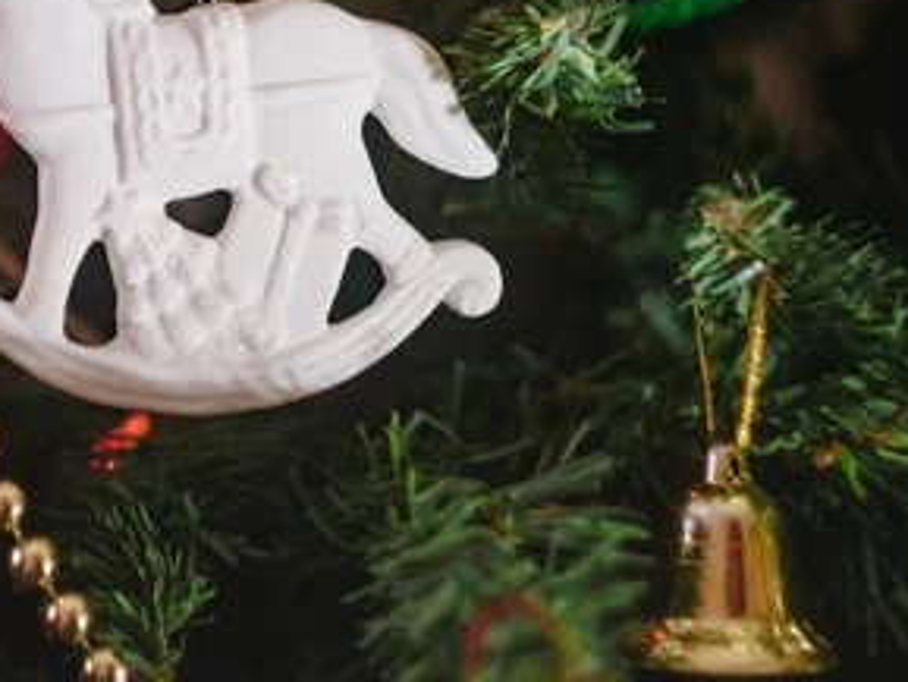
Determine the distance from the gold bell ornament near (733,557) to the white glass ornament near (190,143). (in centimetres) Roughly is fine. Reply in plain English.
Between the gold bell ornament near (733,557) and the white glass ornament near (190,143), the distance is 9 centimetres.

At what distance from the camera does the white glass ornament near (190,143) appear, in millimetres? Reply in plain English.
From the viewpoint of this photo, the white glass ornament near (190,143) is 473 millimetres away.

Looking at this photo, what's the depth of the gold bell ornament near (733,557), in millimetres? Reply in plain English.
From the viewpoint of this photo, the gold bell ornament near (733,557) is 466 millimetres away.

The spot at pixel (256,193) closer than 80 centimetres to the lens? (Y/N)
Y

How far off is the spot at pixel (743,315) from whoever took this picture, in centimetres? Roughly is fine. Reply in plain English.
The distance between the lens and the spot at pixel (743,315) is 48 centimetres.

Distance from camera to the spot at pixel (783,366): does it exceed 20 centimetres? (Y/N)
Y

